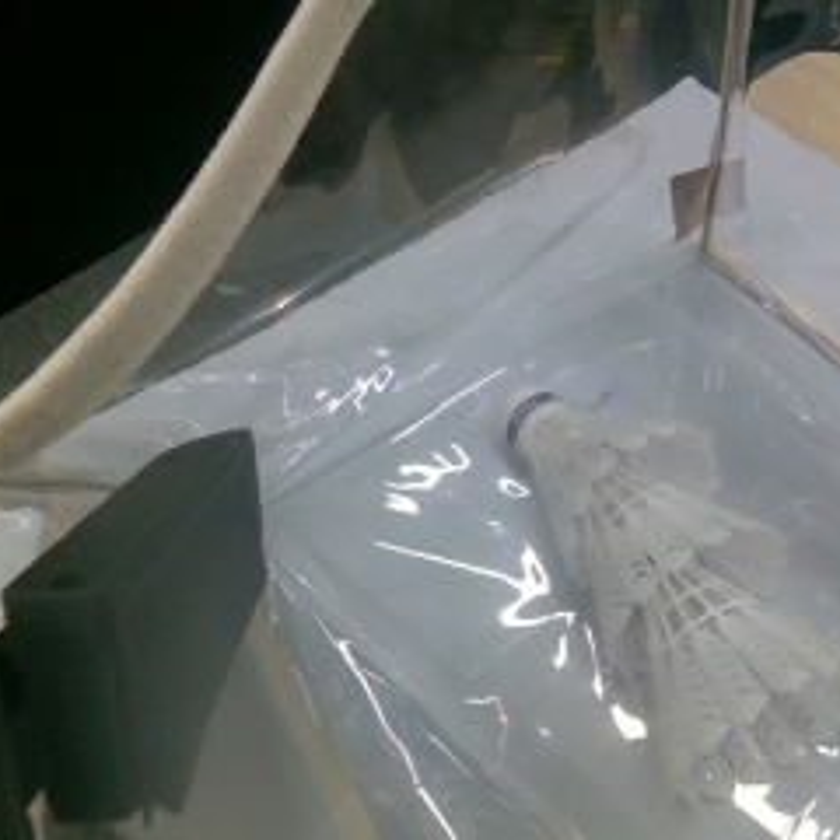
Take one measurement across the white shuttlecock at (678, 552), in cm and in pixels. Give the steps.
Actual span: about 12.4 cm
Opposite edges: (608, 418), (789, 761)
Span in pixels = sqrt((789 - 608)^2 + (761 - 418)^2) = 388 px
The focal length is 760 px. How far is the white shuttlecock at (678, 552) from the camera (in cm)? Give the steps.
Distance from the camera = focal length * actual span / span in pixels = 760 * 12.4 / 388 = 24.3 cm
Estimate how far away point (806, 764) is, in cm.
22.1
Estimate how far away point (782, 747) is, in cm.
22.4
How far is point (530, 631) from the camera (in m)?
0.254
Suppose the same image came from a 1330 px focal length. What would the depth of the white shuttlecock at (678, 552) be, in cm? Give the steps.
Distance from the camera = focal length * actual span / span in pixels = 1330 * 12.4 / 388 = 42.5 cm
